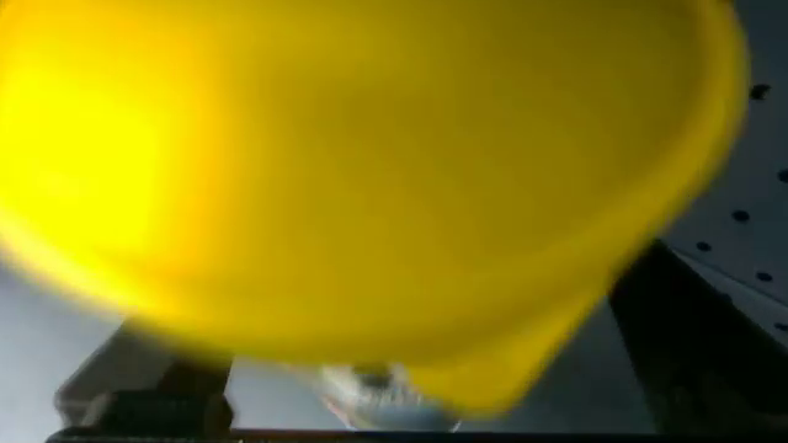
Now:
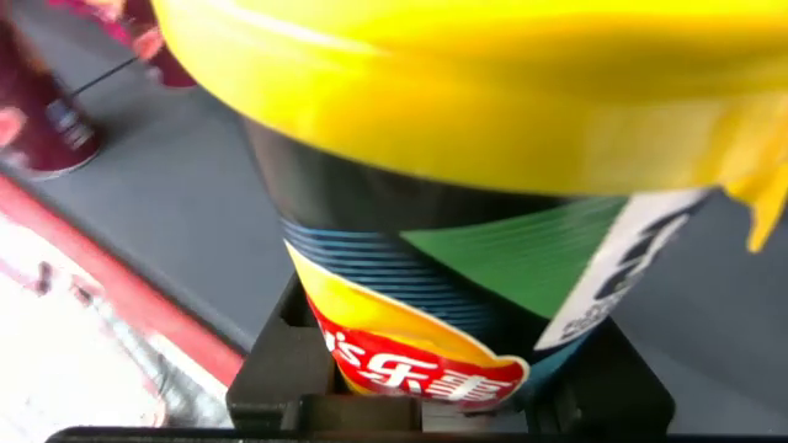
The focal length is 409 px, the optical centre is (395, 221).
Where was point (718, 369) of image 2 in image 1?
out of view
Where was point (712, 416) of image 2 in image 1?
out of view
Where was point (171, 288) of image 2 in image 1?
out of view
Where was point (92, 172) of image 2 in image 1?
out of view
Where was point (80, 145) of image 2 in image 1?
out of view
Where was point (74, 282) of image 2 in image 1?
out of view
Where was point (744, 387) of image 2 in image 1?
out of view
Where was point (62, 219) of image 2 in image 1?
out of view
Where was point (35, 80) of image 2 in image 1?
out of view
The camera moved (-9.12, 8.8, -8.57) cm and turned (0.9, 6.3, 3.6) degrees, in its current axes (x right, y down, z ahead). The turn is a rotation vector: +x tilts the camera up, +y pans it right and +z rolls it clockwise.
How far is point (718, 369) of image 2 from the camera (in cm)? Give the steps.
In image 1: out of view, so can't triangulate
Depth ≈ 25.2 cm
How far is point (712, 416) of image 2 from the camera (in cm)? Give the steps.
In image 1: out of view, so can't triangulate
Depth ≈ 23.6 cm
